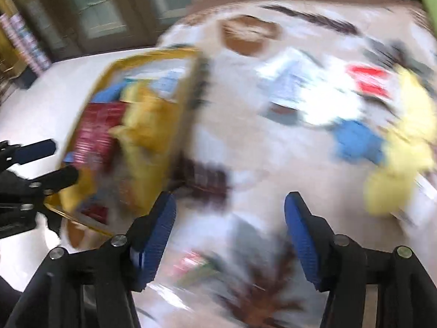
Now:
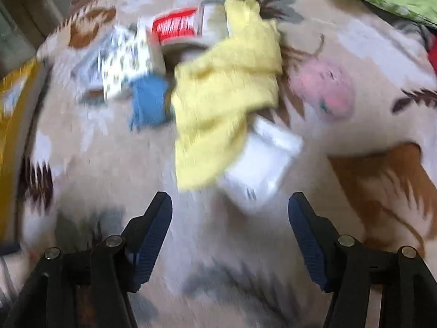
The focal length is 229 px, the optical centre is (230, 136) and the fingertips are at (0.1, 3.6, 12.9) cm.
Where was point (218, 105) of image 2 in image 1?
[411, 163]
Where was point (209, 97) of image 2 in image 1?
[409, 156]
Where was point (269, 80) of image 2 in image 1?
[431, 151]
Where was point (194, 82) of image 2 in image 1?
[401, 141]
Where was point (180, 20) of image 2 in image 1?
[375, 78]
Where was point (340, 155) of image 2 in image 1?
out of view
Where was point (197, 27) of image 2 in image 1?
[391, 92]
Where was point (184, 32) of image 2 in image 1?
[381, 92]
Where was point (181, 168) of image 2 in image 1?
[373, 200]
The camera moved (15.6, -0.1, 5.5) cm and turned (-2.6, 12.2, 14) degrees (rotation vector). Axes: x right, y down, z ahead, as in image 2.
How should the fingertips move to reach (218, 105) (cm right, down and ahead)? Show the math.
In image 1: (411, 163)
Lens distortion: too large to triangulate
Depth by eye ≈ 15.6 cm
Right of the camera = (x − centre x) × depth / focal length = (218 − 230) × 15.6 / 229 = -0.8 cm
Down from the camera = (y − centre y) × depth / focal length = (105 − 136) × 15.6 / 229 = -2.1 cm
Offset = (right, down, depth) − fingertips = (-0.8, -2.1, 15.6) − (0.1, 3.6, 12.9) = (-0.9, -5.7, 2.7) cm
Would the fingertips close on that exact spot? no
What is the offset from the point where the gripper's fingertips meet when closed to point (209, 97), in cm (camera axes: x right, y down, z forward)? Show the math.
In image 1: (409, 156)
Lens distortion: too large to triangulate
Depth by eye ≈ 15.6 cm
Right of the camera = (x − centre x) × depth / focal length = (209 − 230) × 15.6 / 229 = -1.4 cm
Down from the camera = (y − centre y) × depth / focal length = (97 − 136) × 15.6 / 229 = -2.7 cm
Offset = (right, down, depth) − fingertips = (-1.4, -2.7, 15.6) − (0.1, 3.6, 12.9) = (-1.5, -6.3, 2.7) cm
Would the fingertips close on that exact spot? no
